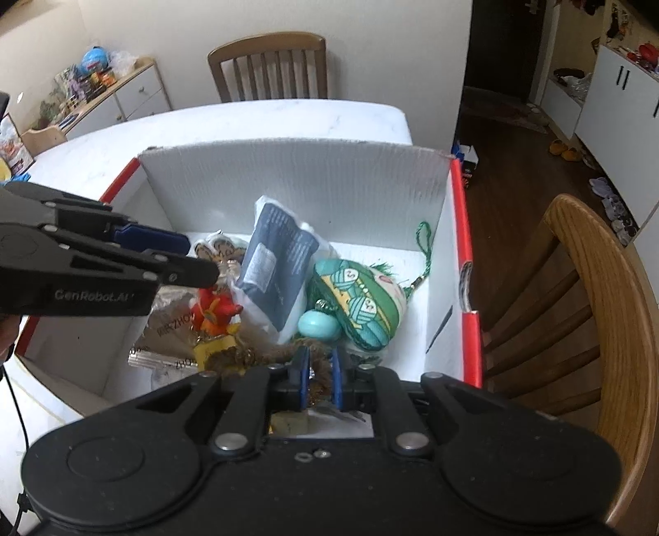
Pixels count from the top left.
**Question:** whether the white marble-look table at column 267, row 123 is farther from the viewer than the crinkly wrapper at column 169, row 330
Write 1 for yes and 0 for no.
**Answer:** 1

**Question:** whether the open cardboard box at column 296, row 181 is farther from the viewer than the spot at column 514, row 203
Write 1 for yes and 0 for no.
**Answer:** 0

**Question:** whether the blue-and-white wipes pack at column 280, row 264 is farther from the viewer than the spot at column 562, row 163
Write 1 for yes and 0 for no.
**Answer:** 0

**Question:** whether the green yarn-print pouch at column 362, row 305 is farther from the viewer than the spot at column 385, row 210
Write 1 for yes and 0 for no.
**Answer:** 0

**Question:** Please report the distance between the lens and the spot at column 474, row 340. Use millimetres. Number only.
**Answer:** 120

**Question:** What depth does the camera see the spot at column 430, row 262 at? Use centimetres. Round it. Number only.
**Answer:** 26

